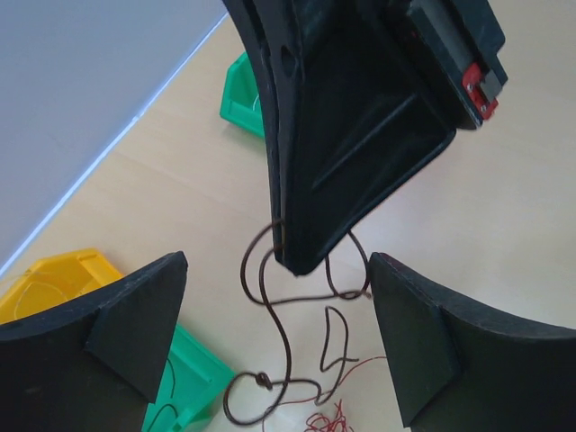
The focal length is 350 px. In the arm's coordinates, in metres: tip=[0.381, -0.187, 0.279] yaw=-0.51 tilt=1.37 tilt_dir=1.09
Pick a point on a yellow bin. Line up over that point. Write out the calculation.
Yellow bin: at (57, 279)
Where the gripper would land: (276, 259)
Gap right in the image ≈ -0.290 m
Gap up in the image ≈ 0.070 m (as if seen from straight overhead; perspective puts the point's pixel below the landing spot)
Image right, in the arm's axes = (cos(yaw), sin(yaw)) = (cos(-0.51), sin(-0.51)) = (0.873, -0.488)
Image up, in the arm's axes = (-sin(yaw), cos(yaw)) = (0.488, 0.873)
Move = gap right · image right + gap up · image up = -0.290 · (0.873, -0.488) + 0.070 · (0.488, 0.873) = (-0.219, 0.203) m
New position = tip + move = (0.381, -0.187) + (-0.219, 0.203) = (0.162, 0.016) m
Length of the move = √((-0.219)² + 0.203²) = 0.299 m
Lined up before moving (within 0.02 m)? 0.299 ≥ 0.02, so no
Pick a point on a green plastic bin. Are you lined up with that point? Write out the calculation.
Green plastic bin: at (194, 377)
Where the gripper would land: (276, 259)
Gap right in the image ≈ -0.134 m
Gap up in the image ≈ -0.030 m
Image right, in the arm's axes = (cos(yaw), sin(yaw)) = (cos(-0.51), sin(-0.51)) = (0.873, -0.488)
Image up, in the arm's axes = (-sin(yaw), cos(yaw)) = (0.488, 0.873)
Move = gap right · image right + gap up · image up = -0.134 · (0.873, -0.488) + (-0.030) · (0.488, 0.873) = (-0.132, 0.039) m
New position = tip + move = (0.381, -0.187) + (-0.132, 0.039) = (0.249, -0.148) m
Length of the move = √((-0.132)² + 0.039²) = 0.138 m
Lined up (within 0.02 m)? 0.138 ≥ 0.02, so no
